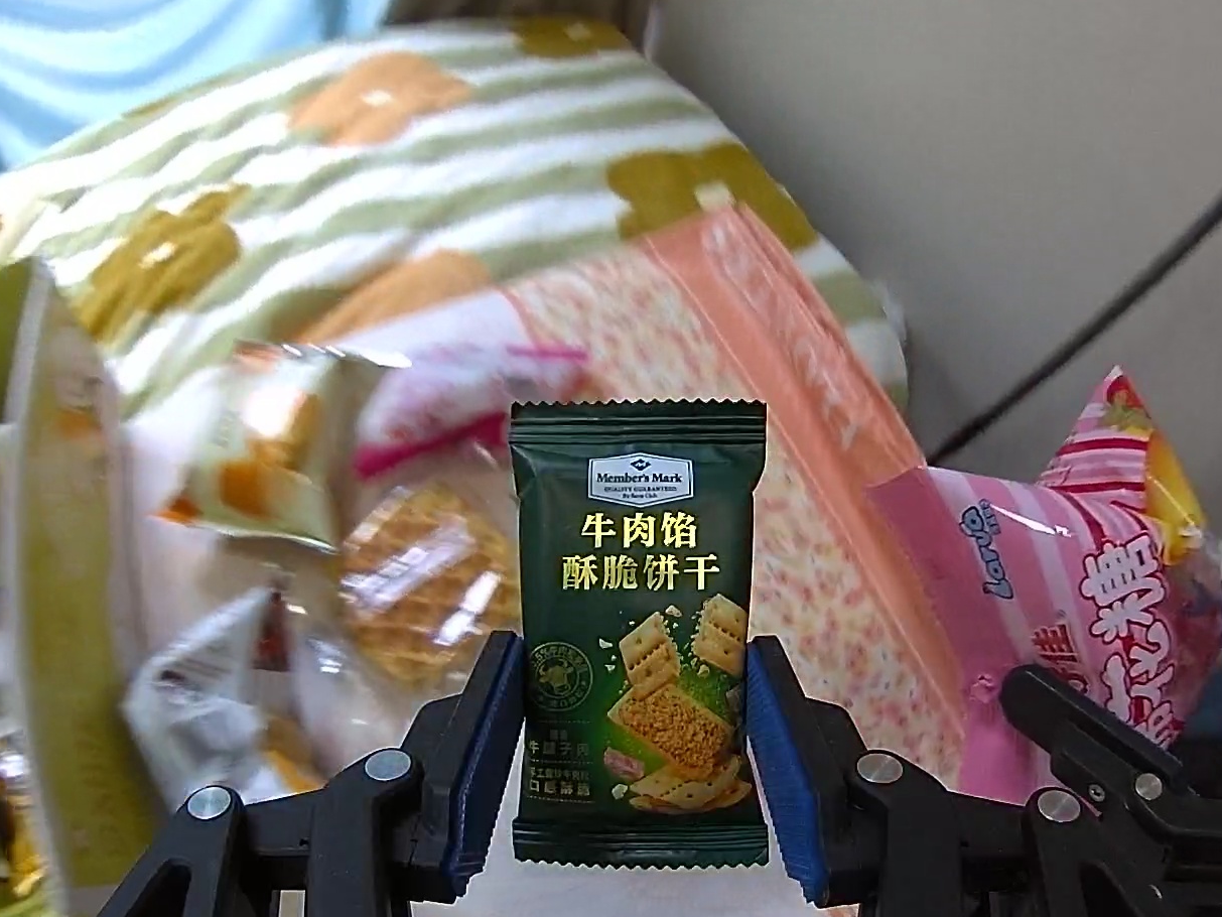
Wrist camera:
Someone wants to drag the green snack box near 633,498 to the pink packet near 1086,570. Do they drag it right or left in the picture? Answer in JSON.
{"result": "right"}
is a 0.05 m opening between the fingers wide enough for the green snack box near 633,498? Answer in JSON.
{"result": true}
